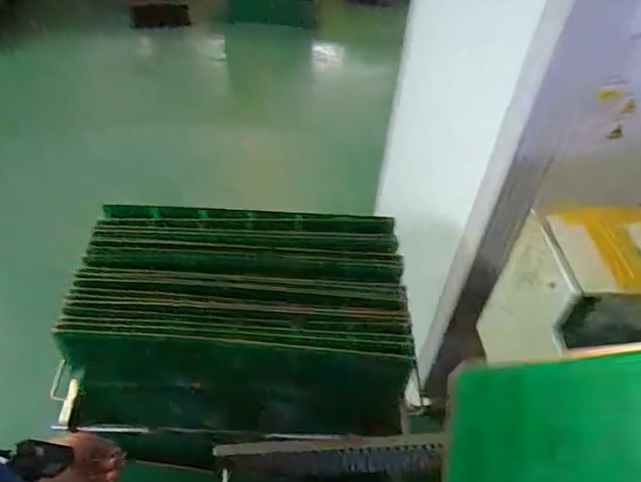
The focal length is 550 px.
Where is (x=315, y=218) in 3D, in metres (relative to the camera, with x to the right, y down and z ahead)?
(-0.009, -0.044, 1.053)

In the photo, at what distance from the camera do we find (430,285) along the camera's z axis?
1370mm

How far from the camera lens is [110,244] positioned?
98.1cm

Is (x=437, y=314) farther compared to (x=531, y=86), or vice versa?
(x=437, y=314)

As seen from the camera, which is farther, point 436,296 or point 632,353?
point 436,296

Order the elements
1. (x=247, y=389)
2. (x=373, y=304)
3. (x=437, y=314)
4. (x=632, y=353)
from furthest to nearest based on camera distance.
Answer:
(x=437, y=314), (x=247, y=389), (x=373, y=304), (x=632, y=353)

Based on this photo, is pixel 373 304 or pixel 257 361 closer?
pixel 373 304

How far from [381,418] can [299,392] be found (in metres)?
0.153

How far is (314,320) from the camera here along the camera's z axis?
0.893m

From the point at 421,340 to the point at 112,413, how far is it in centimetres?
74.3

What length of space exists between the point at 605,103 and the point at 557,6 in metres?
0.206

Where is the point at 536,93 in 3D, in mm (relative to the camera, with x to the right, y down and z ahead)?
(383, -261, 965)

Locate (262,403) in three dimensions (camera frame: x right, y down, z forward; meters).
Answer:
(-0.105, 0.295, 0.992)

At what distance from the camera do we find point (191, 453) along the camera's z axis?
983mm

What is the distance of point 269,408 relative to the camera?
98.9cm

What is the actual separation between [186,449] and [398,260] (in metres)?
0.509

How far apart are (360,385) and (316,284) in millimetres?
203

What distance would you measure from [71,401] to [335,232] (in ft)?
1.834

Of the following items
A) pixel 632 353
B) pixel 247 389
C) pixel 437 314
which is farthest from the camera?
pixel 437 314

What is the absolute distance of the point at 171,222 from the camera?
3.339 feet

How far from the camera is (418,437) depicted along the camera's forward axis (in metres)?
0.833

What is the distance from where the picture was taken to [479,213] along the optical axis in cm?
114.8

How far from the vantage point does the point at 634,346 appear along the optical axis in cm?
43.3
